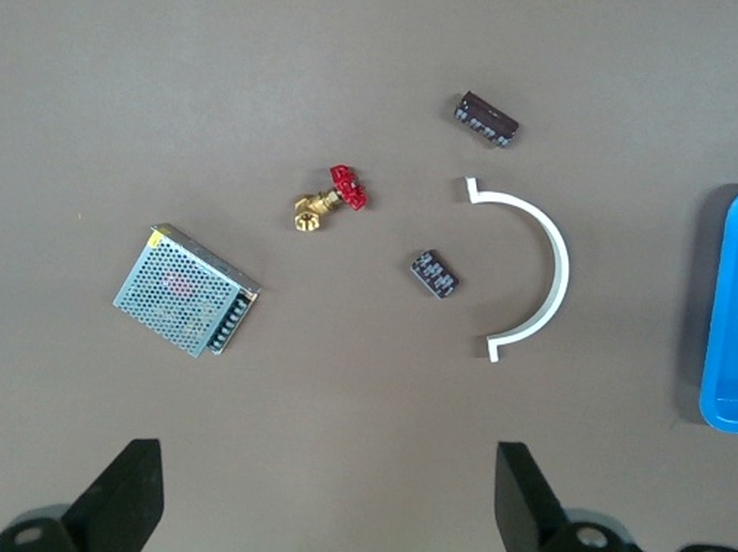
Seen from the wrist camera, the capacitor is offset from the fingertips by 8.1 centimetres right.
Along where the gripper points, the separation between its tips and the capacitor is 42.7 centimetres.
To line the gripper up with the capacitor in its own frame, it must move 0.9 centimetres up.
